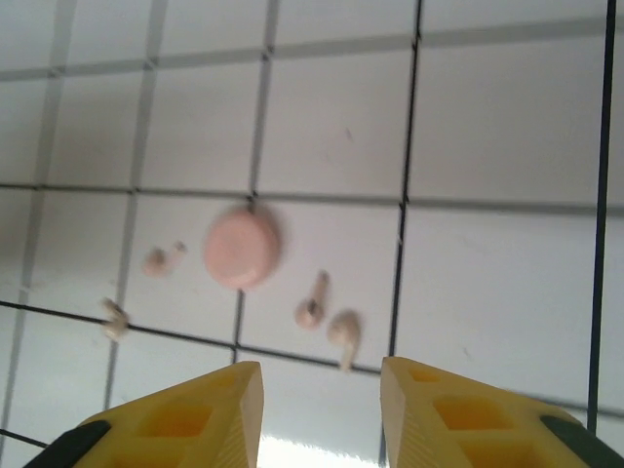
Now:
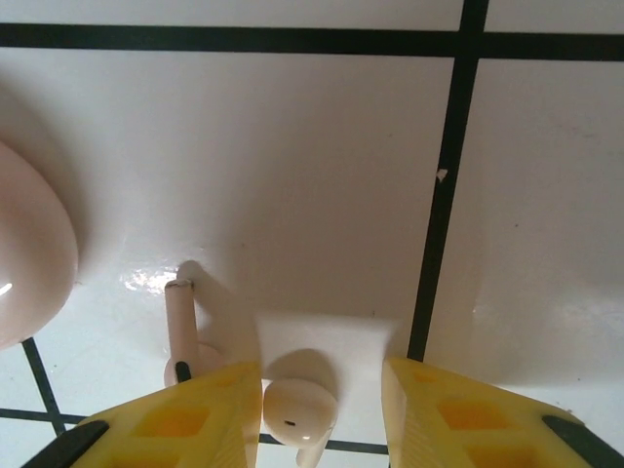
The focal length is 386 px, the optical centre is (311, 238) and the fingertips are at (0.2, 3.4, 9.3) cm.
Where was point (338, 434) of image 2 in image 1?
[360, 357]
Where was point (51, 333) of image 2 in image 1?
[253, 295]
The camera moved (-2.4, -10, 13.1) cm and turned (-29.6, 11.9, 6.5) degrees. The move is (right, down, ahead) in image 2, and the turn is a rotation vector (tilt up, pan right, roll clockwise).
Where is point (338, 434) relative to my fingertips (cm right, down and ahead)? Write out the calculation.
Same point in image 1: (360, 357)
Lens distortion: small
Without the rotation = (360, 357) rotated by (29.6, -11.9, -6.5) degrees = (279, 151)
Disparity in y = 151 - 434 = -283 px
Pixels from centre = 151 - 238 = -87 px
Depth = (focal length * move down - pixels from centre * move ahead) / disparity = (386 * (-10) - (-87) * 13.1) / (-283) = (-3860 - (-1139.7)) / (-283) = -2720.3 / (-283) = 9.6 cm
Right of the camera = (x - centre x) * depth / focal length = (338 - 311) * 9.6 / 386 = 0.7 cm
Down from the camera = (y - centre y) * depth / focal length = (434 - 238) * 9.6 / 386 = 4.9 cm
From the fingertips = (right, down, depth) - fingertips = (0.7, 4.9, 9.6) - (0.2, 3.4, 9.3) = (0.5, 1.5, 0.3) cm
Would the fingertips close on that exact spot? maybe
